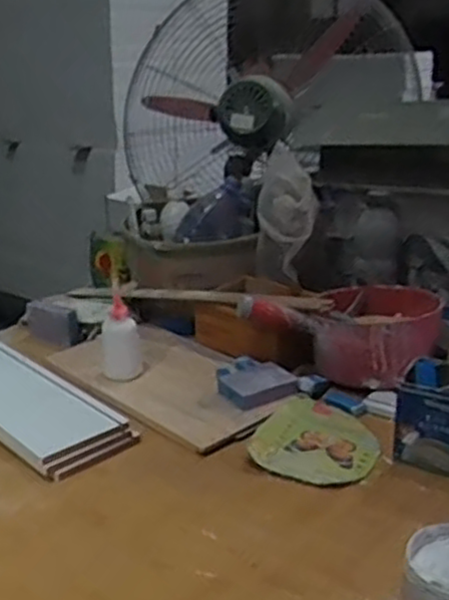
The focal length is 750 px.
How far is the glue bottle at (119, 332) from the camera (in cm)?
118.3
